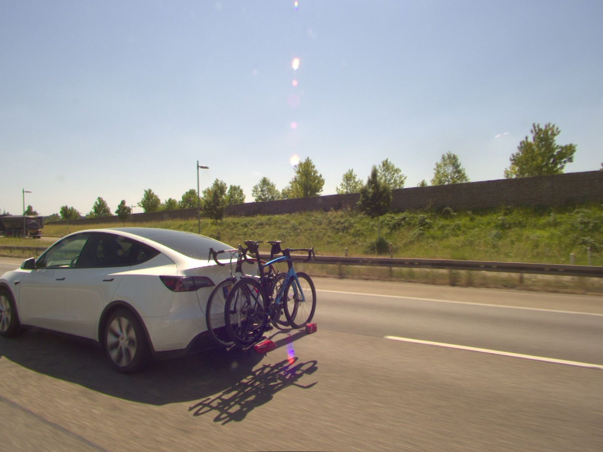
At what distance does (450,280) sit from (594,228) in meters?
16.1

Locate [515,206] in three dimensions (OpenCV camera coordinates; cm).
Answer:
(1508, -129, 2667)

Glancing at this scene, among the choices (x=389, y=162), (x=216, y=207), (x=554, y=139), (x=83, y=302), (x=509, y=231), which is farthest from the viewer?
(x=389, y=162)

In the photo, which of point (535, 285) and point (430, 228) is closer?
point (535, 285)

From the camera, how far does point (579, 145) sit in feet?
86.4

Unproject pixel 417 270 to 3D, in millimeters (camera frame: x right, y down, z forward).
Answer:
(4804, 1783, 15494)

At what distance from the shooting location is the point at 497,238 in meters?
24.8

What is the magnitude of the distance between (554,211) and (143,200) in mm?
60431

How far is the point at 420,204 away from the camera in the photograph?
1245 inches

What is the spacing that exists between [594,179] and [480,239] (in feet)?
25.2

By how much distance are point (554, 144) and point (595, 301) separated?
23239 millimetres

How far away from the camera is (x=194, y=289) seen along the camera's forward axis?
357cm

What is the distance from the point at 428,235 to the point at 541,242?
280 inches

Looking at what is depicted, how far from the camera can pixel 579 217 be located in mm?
23182

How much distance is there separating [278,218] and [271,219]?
892mm

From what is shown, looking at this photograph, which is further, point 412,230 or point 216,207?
point 216,207

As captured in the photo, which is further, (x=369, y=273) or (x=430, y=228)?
(x=430, y=228)

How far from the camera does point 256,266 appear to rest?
150 inches

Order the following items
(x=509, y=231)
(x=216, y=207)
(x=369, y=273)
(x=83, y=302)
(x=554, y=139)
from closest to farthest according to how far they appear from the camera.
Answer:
1. (x=83, y=302)
2. (x=369, y=273)
3. (x=509, y=231)
4. (x=554, y=139)
5. (x=216, y=207)

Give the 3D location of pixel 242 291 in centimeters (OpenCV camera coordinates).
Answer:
(-61, 64, 372)

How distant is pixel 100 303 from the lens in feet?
13.9

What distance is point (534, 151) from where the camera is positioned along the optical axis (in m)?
27.8

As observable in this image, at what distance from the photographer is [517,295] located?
993 centimetres
